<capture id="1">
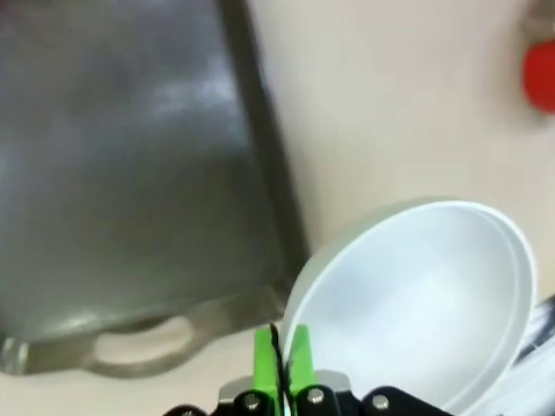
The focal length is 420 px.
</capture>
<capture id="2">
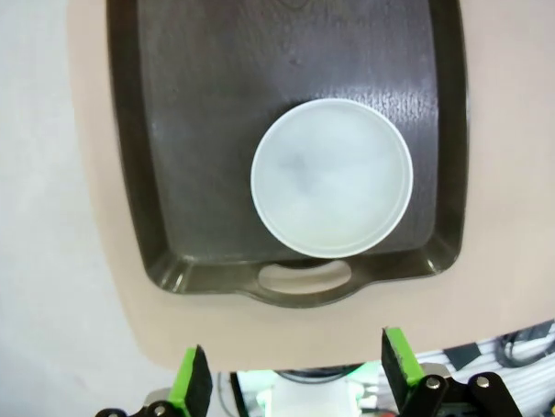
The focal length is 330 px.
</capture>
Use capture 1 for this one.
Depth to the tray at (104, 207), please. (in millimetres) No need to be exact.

273

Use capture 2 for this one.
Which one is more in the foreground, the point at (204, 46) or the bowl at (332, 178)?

point at (204, 46)

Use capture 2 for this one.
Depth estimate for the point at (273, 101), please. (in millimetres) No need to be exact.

253

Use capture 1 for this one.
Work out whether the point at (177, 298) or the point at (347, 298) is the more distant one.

point at (177, 298)

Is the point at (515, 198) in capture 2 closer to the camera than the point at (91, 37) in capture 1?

no

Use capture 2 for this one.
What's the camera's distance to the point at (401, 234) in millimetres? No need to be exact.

295

